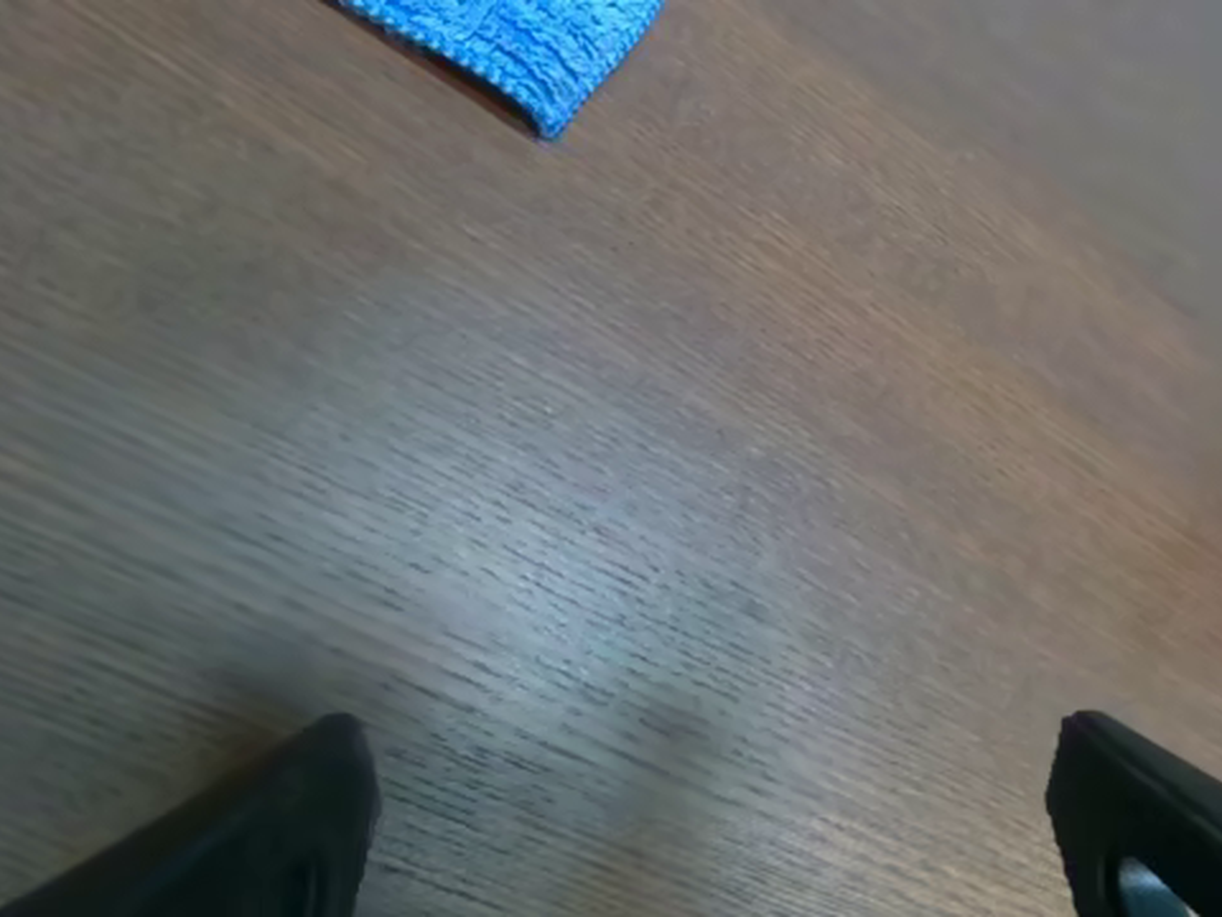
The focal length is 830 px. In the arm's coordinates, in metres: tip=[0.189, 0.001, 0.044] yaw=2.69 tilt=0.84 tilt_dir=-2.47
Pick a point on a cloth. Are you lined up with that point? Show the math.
Cloth: pixel (543, 49)
Spot straight below the gripper: (578, 735)
Offset right in the image ≈ -0.019 m
Offset up in the image ≈ 0.132 m
Image right, in the arm's axes = (cos(yaw), sin(yaw)) = (cos(2.69), sin(2.69)) = (-0.900, 0.436)
Image up, in the arm's axes = (-sin(yaw), cos(yaw)) = (-0.436, -0.900)
Move = offset right × image right + offset up × image up = -0.019 × (-0.900, 0.436) + 0.132 × (-0.436, -0.900) = (-0.040, -0.127) m
Target = tip + move = (0.189, 0.001) + (-0.040, -0.127) = (0.149, -0.126) m
Length of the move = √((-0.040)² + (-0.127)²) = 0.133 m
Lined up (within 0.02 m)? 0.133 ≥ 0.02, so no
